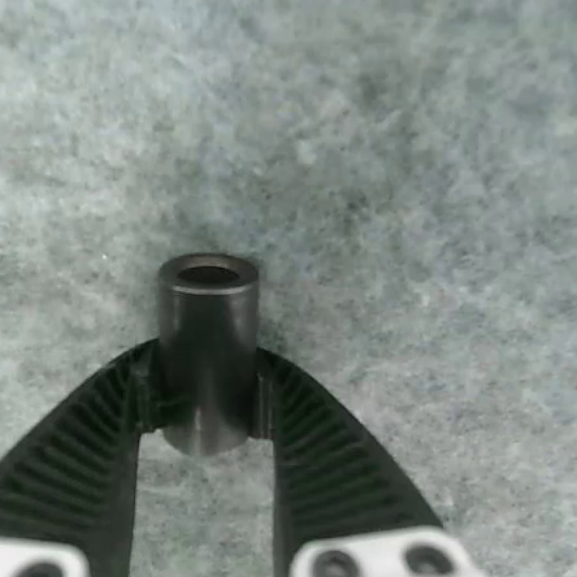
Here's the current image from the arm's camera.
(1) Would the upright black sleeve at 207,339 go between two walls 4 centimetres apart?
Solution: Yes
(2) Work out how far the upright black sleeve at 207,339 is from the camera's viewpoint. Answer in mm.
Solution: About 103 millimetres
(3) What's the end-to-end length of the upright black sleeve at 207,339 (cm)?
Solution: About 3.9 centimetres
